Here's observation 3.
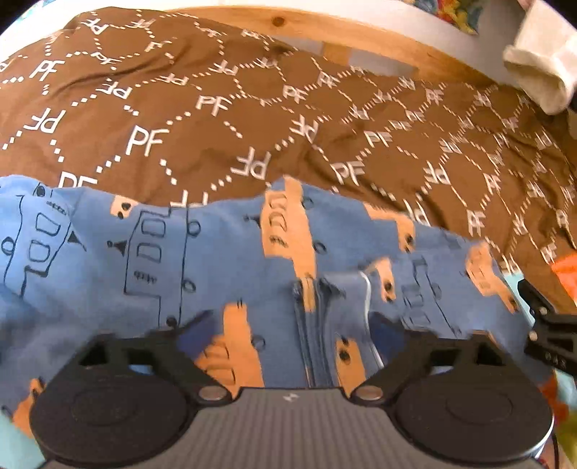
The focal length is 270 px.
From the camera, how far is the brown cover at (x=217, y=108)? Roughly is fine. about 9 in
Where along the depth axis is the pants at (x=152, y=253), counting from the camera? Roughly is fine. about 6 in
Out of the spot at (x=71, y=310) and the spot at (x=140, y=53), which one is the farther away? the spot at (x=140, y=53)
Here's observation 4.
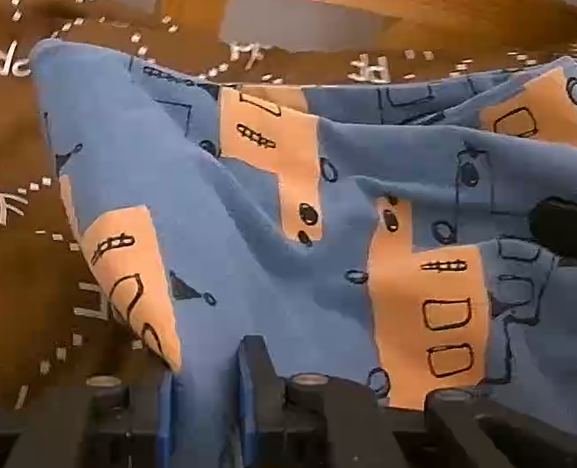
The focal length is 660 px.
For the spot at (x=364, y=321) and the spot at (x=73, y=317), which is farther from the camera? the spot at (x=73, y=317)
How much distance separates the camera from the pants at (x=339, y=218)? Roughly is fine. about 9 in
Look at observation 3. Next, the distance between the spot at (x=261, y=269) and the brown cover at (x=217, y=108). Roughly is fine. about 6 in
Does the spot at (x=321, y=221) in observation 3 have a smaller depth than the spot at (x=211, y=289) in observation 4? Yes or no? no
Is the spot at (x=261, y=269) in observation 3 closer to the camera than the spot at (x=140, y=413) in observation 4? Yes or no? no
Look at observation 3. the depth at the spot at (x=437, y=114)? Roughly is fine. about 14 in
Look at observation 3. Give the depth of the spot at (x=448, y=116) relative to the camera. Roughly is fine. about 14 in
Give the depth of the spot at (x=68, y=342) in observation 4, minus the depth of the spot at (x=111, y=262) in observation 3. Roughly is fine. 4 in
